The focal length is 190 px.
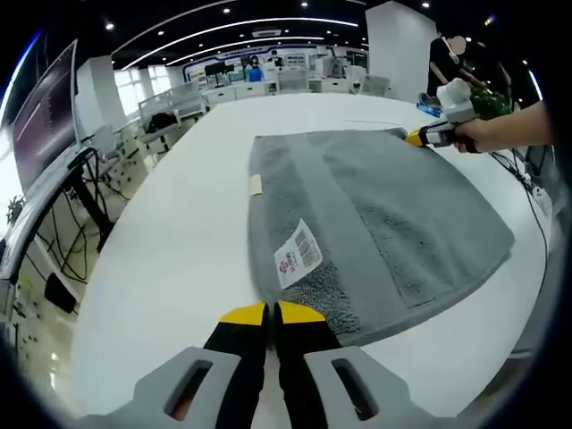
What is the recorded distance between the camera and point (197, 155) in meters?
0.332

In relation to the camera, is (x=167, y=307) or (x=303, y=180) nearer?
(x=167, y=307)

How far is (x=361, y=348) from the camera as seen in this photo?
91mm

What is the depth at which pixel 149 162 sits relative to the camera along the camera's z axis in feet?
8.273

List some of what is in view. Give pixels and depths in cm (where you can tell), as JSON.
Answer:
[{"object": "grey towel", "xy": [375, 214], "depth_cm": 16.3}, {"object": "white barcode label", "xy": [298, 253]}, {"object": "dark monitor", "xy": [45, 116]}, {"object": "white table", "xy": [179, 231], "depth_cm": 18.4}]

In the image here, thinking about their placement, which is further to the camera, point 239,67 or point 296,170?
point 239,67

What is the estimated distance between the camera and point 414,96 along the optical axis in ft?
6.328

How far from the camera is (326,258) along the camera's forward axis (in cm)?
13.6

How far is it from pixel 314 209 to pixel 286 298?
9.0 centimetres

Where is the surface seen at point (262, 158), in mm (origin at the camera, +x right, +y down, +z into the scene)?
(-29, -89, 275)

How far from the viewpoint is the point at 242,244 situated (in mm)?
167

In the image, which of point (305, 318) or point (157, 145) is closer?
point (305, 318)

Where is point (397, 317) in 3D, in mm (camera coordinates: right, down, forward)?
(80, 69, 99)

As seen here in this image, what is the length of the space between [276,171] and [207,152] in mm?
179

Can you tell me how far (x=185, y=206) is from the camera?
8.45 inches

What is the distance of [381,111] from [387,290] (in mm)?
694

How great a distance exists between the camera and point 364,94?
7.240 ft
